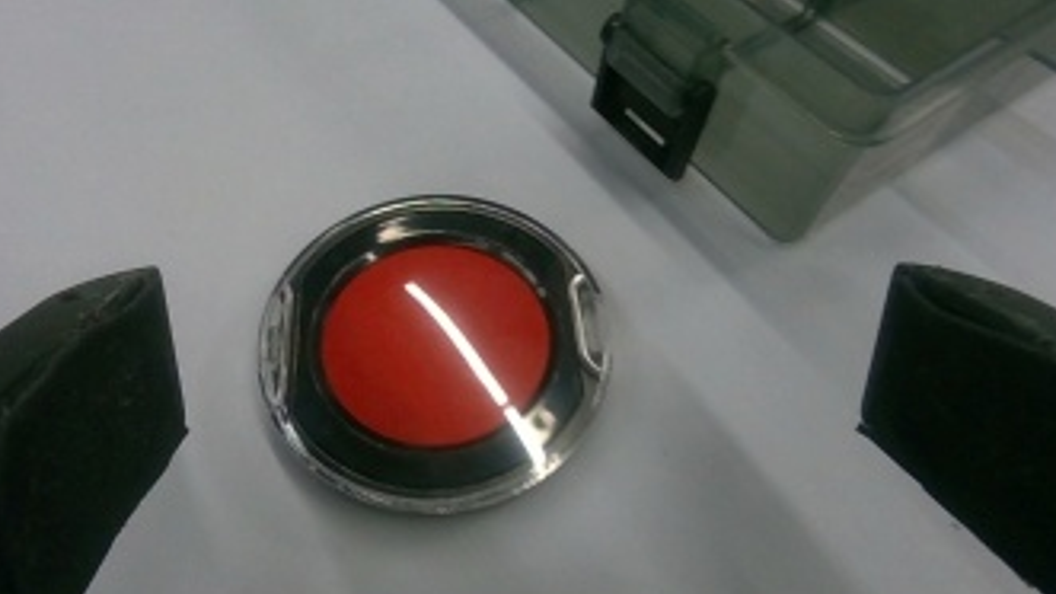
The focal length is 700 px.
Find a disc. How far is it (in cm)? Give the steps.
Pixel: (435, 352)
Endpoints: (260, 356), (607, 356)
Span in pixels = 607 - 260 = 347 px
Real span ≈ 6.2 cm
Depth = focal length * real span / span in pixels = 700 * 6.2 / 347 = 12.5 cm
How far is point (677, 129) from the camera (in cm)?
13.4
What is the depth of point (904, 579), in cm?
10.7
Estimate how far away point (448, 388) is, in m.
0.119
